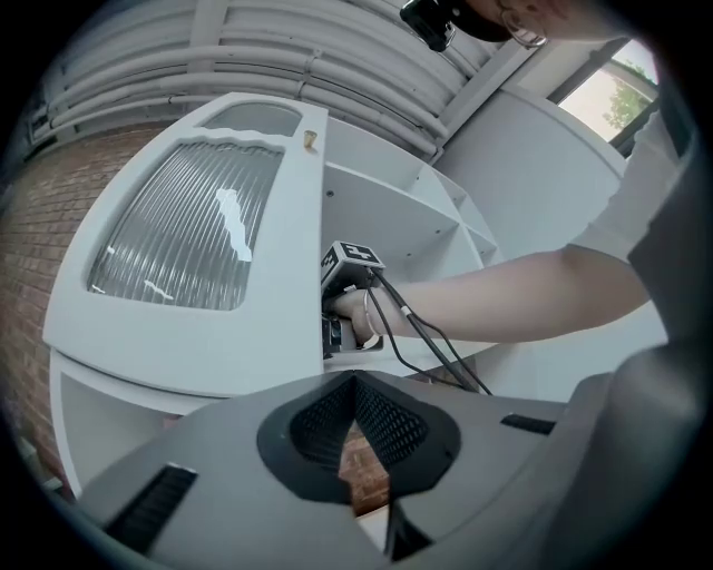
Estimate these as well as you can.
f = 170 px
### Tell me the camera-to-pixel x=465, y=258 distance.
402 mm.

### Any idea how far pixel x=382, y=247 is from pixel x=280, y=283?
415 mm.

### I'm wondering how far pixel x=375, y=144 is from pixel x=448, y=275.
490 mm.

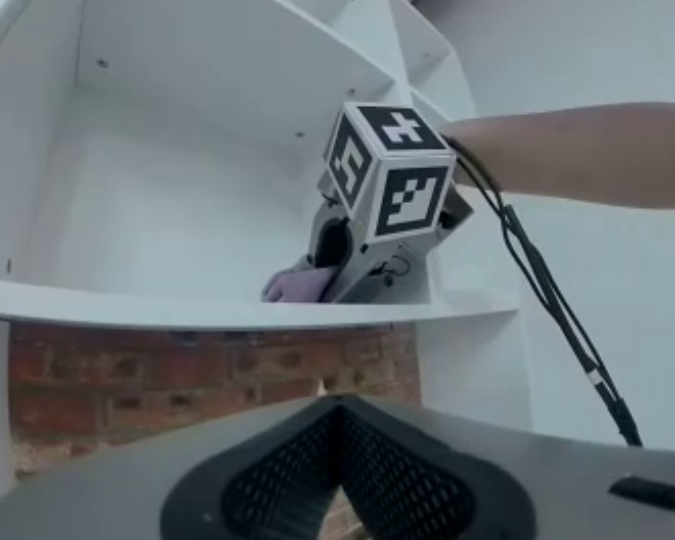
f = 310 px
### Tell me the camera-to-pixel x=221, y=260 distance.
433 mm.

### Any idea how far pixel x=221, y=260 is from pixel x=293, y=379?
263 mm.

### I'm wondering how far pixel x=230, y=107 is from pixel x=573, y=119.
432 mm.

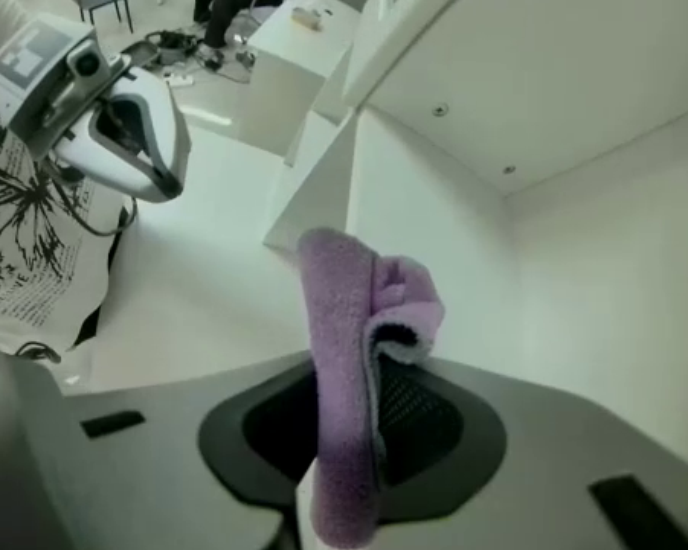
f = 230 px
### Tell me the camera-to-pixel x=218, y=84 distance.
1325 mm.

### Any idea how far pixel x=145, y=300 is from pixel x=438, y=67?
692 mm.

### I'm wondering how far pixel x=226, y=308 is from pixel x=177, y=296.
125 mm.

